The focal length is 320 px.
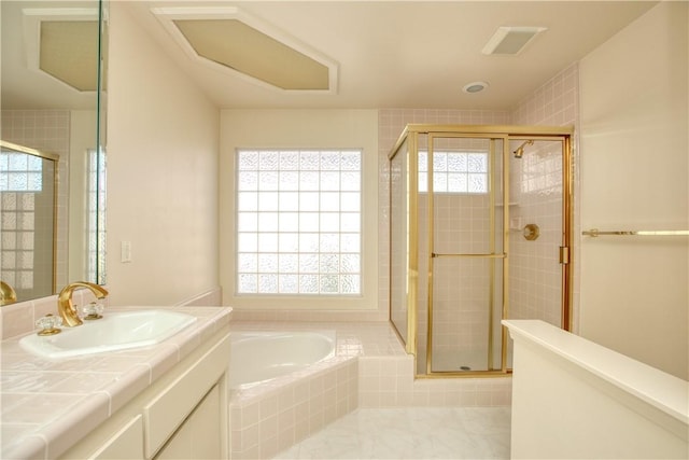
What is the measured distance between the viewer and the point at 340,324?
9.39ft

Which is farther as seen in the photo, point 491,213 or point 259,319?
point 259,319

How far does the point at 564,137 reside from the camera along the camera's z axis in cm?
219

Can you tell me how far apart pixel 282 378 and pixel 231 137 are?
2.21 metres

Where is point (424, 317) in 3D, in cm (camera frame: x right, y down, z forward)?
(57, 61, 223)

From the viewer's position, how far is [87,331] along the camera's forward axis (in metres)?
1.11

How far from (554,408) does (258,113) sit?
2.98 m

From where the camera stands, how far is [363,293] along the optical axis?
2998mm

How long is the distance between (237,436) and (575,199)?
2482mm

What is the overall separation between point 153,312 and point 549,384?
1.50m

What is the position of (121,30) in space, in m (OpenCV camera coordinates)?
(-1.11, -0.99, 1.58)

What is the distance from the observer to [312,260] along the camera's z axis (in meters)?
3.05

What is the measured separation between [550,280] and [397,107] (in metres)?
1.92

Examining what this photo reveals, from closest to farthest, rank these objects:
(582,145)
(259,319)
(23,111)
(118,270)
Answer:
(23,111), (118,270), (582,145), (259,319)

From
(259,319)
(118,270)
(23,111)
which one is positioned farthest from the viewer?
(259,319)

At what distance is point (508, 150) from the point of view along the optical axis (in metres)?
2.16

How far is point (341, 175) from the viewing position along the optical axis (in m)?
3.05

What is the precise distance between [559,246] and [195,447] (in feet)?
7.92

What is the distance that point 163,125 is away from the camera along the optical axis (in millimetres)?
1966

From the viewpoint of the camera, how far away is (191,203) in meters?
2.39

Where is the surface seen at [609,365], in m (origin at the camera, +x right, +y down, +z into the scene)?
(0.71, 0.36, 0.85)

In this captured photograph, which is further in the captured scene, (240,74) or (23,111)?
(240,74)

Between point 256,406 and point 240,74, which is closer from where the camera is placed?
point 256,406
